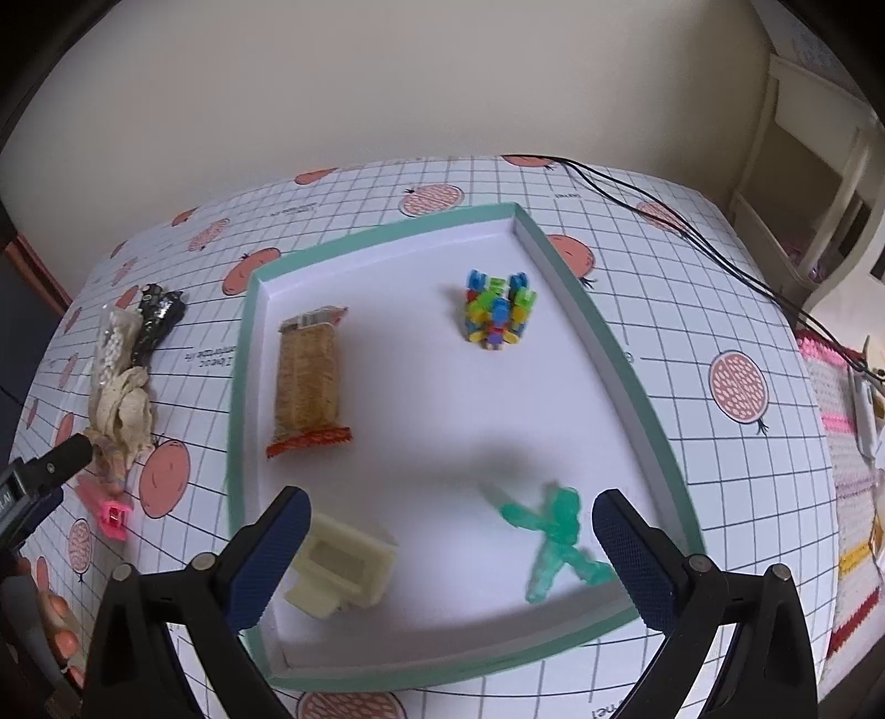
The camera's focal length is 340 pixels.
What's the depth to the tray in cm?
=> 19.1
What's the actual width across the multicoloured block toy at 499,305 in cm?
=> 3.8
how far the tray at 453,423 from the multicoloured block toy at 499,305
(in cm)
=> 7.0
